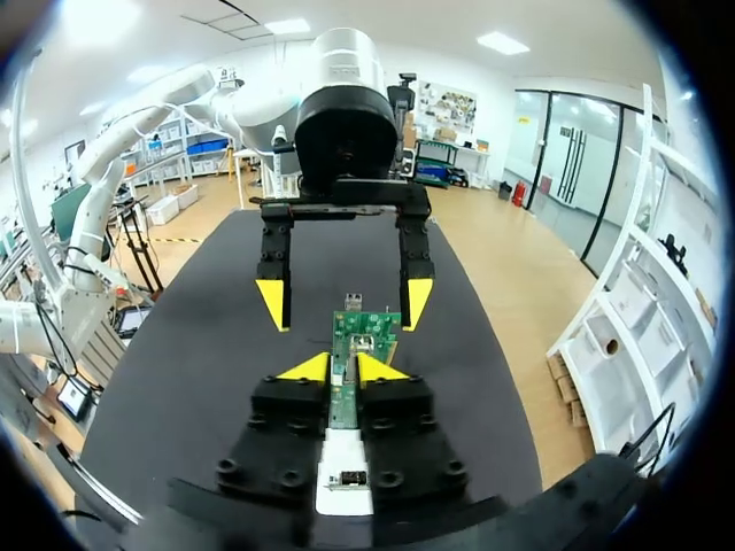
[INFO] the green card at pixel (364, 331) → pixel (420, 214) length (m): 0.13
[INFO] pixel (510, 126) → pixel (526, 105) length (m): 0.63
[INFO] pixel (435, 68) → pixel (384, 62) length (m): 0.91
[INFO] pixel (510, 332) → pixel (451, 336) length (m): 1.31
[INFO] viewer distance to the green card at pixel (364, 331) (m): 0.24
